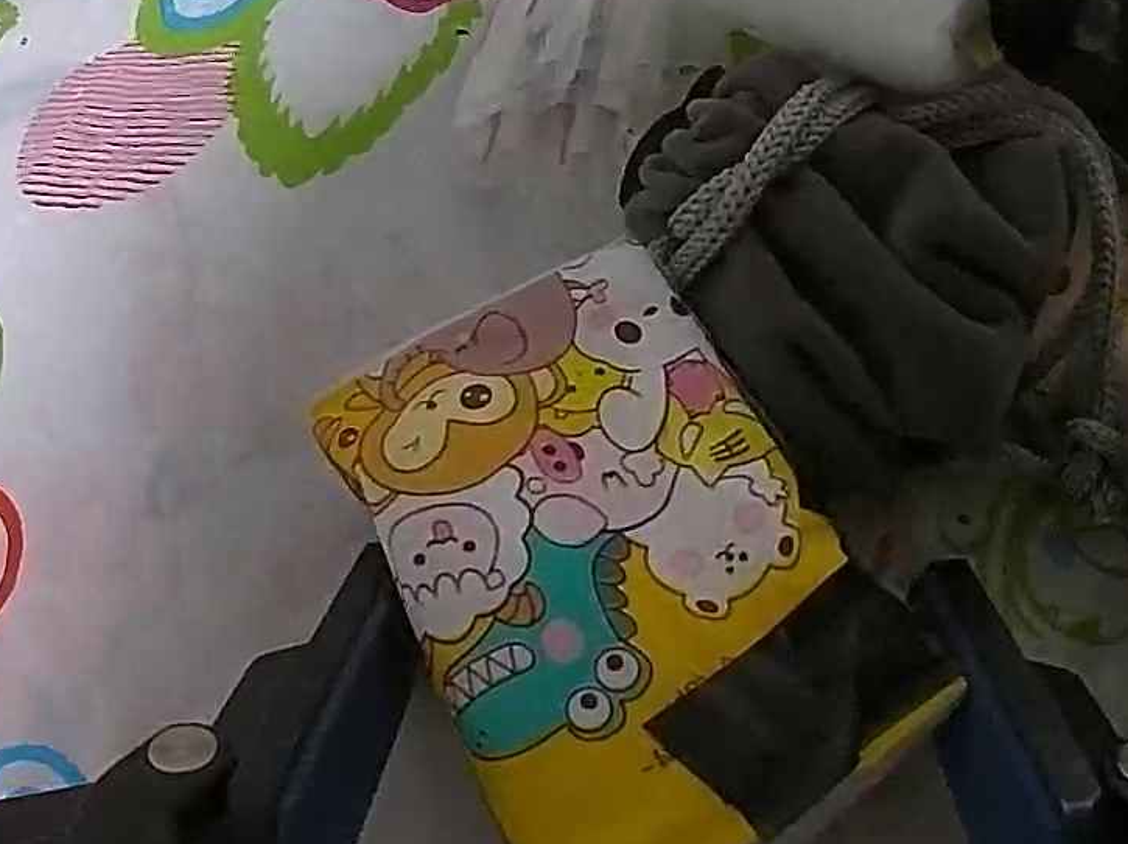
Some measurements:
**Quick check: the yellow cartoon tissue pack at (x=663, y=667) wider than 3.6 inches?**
No.

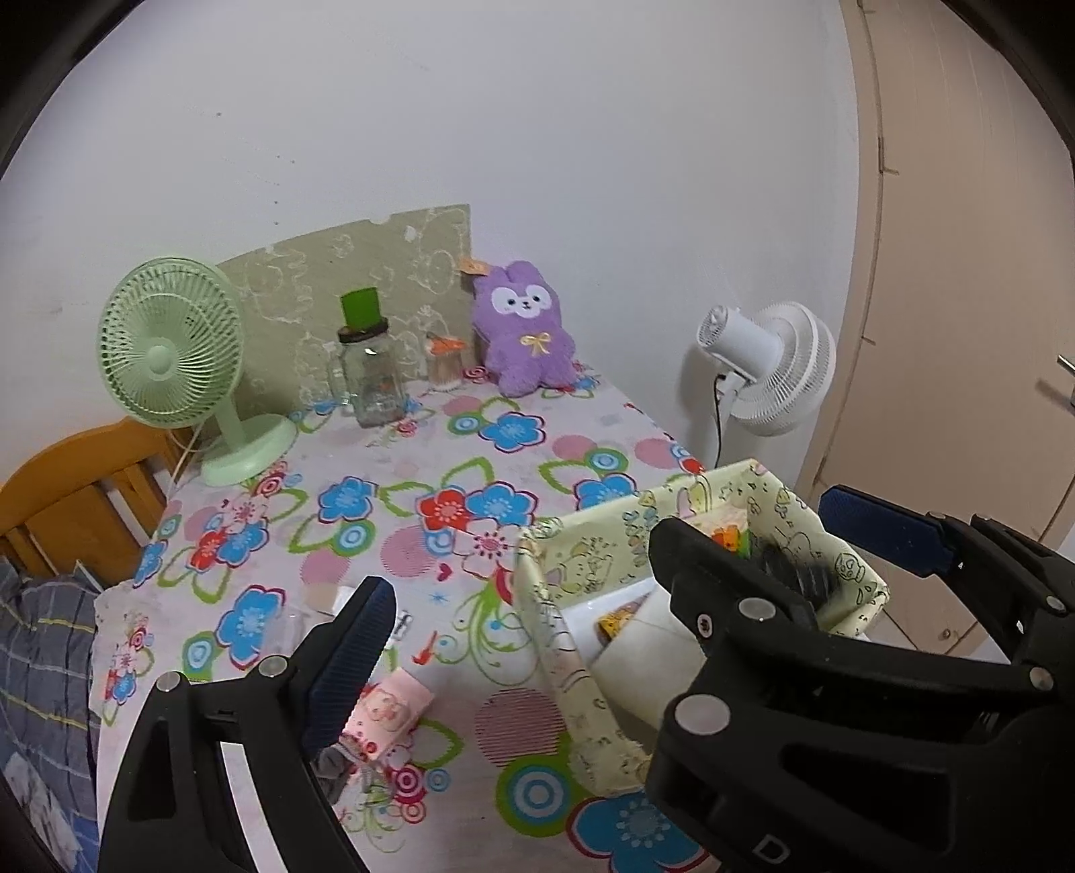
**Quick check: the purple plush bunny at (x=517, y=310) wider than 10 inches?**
No.

